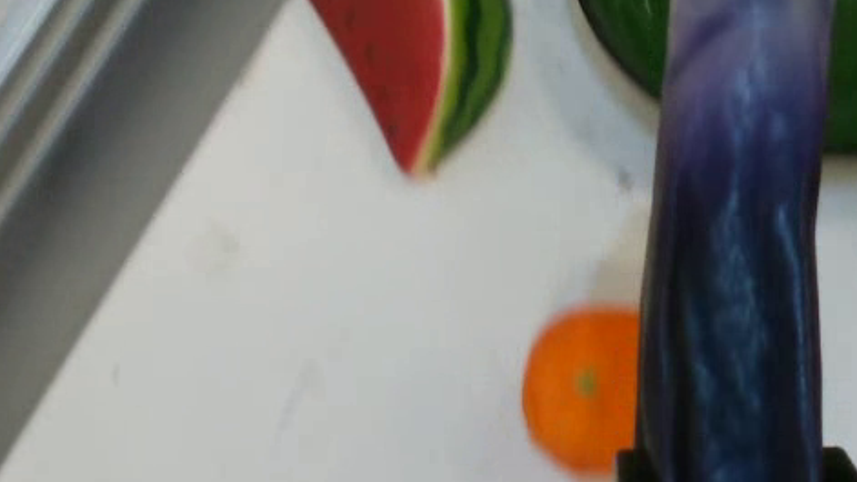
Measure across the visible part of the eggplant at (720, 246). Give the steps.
Real span ≈ 2.5 cm
Endpoints: (648, 244), (813, 249)
Apparent span = √((813 − 648)² + (249 − 244)²) = 165 px
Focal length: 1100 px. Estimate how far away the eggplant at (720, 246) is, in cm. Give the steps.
Distance from the camera = focal length × real span / apparent span = 1100 × 2.5 / 165 = 16.7 cm
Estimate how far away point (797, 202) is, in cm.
16.2
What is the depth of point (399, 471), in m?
0.441
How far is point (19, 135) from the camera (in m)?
0.588
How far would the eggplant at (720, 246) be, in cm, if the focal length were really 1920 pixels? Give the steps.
Distance from the camera = focal length × real span / apparent span = 1920 × 2.5 / 165 = 29.1 cm
